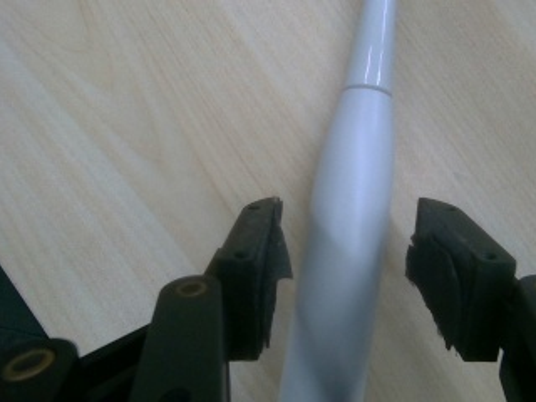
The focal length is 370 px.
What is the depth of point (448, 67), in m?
0.132
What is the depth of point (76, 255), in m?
0.125
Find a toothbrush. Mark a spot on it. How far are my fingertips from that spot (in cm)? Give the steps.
Where the fingertips would meet: at (343, 222), depth ≈ 11.2 cm
Toothbrush: at (337, 282), depth ≈ 10.7 cm
Ahead = object depth - fingertip depth = 10.7 - 11.2 = -0.5 cm
Right of the fingertips ≈ -0.2 cm
Down from the fingertips ≈ 1.7 cm
Distance = sqrt(ahead^2 + right^2 + down^2) = sqrt((-0.5)^2 + (-0.2)^2 + 1.7^2) = 1.8 cm
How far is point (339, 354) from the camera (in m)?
0.105
